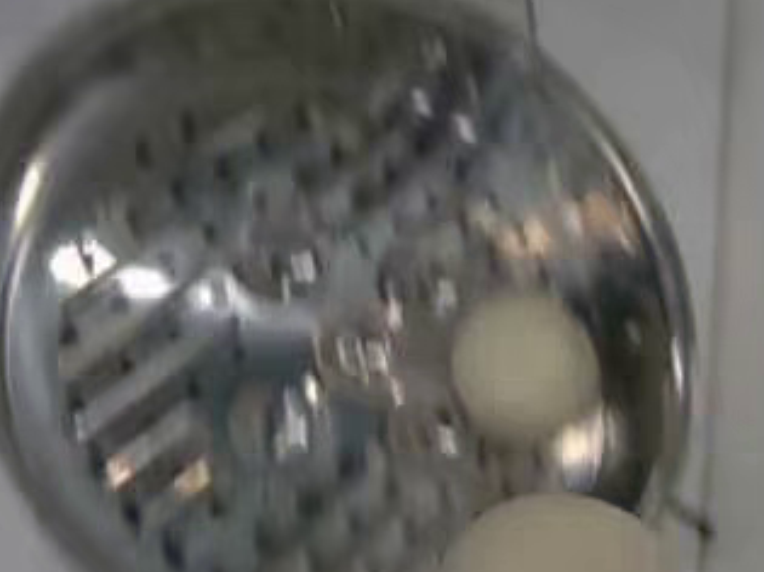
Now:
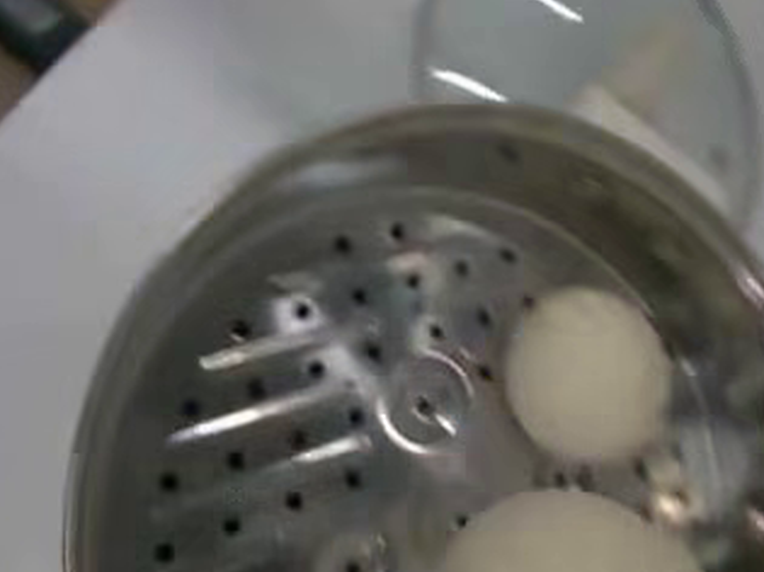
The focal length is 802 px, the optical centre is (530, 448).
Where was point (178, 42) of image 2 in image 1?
out of view
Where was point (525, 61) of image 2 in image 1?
out of view
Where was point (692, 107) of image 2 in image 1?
out of view
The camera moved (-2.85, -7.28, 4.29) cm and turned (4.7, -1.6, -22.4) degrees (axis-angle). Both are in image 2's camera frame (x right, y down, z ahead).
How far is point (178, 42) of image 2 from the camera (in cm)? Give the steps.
Same point in image 1: out of view, so can't triangulate
Estimated depth ≈ 44.7 cm
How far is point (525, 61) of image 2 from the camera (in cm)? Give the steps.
Same point in image 1: out of view, so can't triangulate
Estimated depth ≈ 55.2 cm
